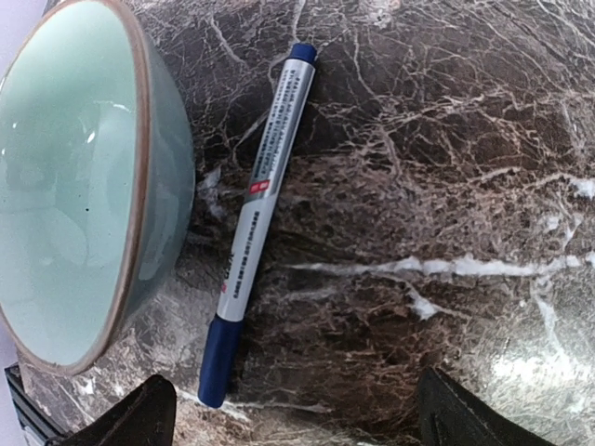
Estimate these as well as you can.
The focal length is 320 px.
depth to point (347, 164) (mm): 103
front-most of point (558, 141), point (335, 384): point (558, 141)
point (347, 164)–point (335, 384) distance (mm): 78
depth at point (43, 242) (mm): 103
